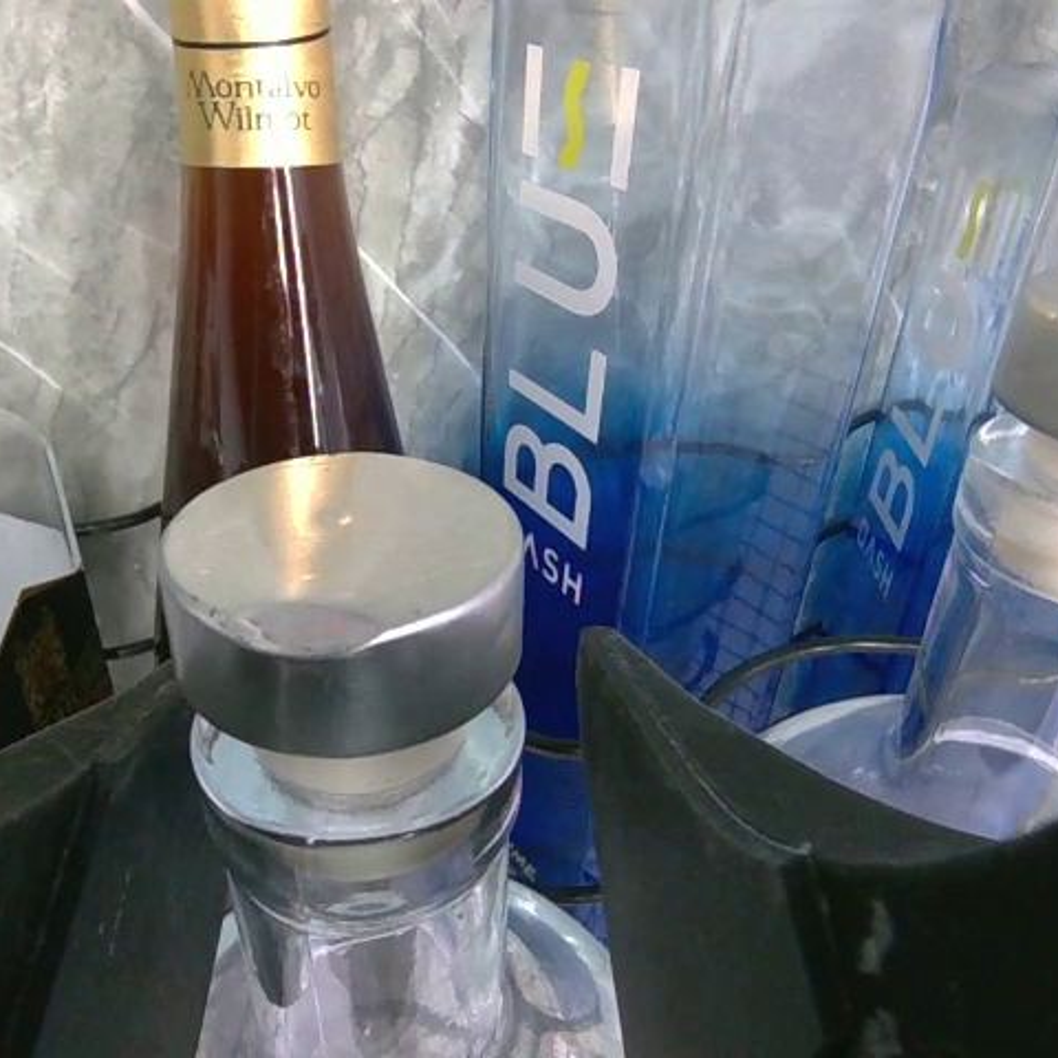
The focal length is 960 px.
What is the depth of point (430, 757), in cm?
8.7
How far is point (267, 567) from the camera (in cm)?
8.3
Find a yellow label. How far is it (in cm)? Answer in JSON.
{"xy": [256, 89], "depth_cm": 16.2}
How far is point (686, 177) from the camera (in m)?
0.15
